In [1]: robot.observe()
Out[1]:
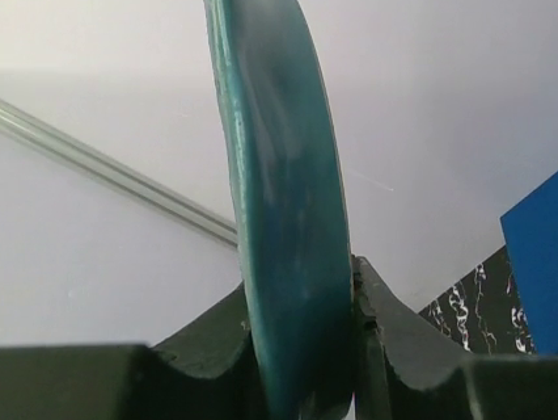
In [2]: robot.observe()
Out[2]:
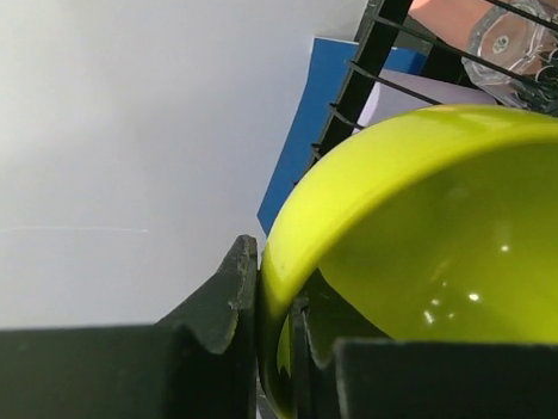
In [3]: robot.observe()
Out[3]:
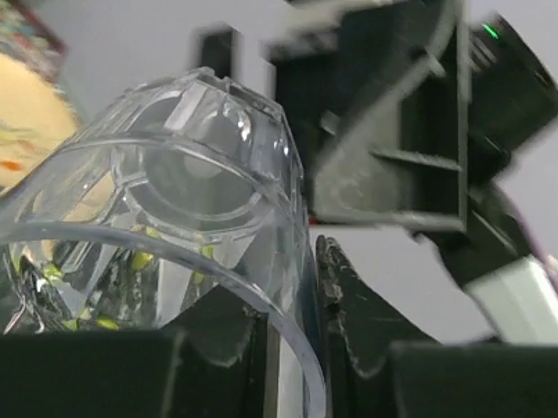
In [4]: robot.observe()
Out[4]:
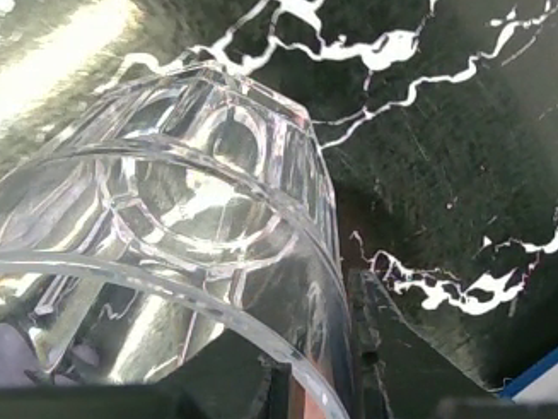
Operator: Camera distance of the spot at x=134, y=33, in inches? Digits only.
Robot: 9.0
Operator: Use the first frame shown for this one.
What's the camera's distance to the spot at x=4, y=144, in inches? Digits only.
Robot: 30.6
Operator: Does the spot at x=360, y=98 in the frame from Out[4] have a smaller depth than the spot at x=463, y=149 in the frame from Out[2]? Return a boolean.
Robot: false
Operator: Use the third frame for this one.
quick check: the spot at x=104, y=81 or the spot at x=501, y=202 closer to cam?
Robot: spot at x=501, y=202
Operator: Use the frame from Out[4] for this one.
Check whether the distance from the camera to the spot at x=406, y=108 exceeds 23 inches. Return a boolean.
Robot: false
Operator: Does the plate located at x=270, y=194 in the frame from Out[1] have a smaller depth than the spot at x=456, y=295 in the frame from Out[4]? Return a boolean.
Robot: true
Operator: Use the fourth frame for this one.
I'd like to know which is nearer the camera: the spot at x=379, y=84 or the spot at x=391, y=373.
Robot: spot at x=391, y=373
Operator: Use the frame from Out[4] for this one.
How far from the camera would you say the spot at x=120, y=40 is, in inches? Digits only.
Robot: 9.1
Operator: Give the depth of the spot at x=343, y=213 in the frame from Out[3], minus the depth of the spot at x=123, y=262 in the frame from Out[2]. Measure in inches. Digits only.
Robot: -24.1
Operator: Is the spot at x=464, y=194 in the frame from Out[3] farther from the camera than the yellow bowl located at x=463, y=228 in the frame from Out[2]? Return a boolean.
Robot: true
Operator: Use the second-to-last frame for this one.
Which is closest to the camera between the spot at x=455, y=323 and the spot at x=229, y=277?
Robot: spot at x=229, y=277
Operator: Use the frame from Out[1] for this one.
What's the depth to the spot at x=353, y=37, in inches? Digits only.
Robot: 26.1
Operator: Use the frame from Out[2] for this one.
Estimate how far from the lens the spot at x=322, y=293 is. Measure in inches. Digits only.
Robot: 3.9
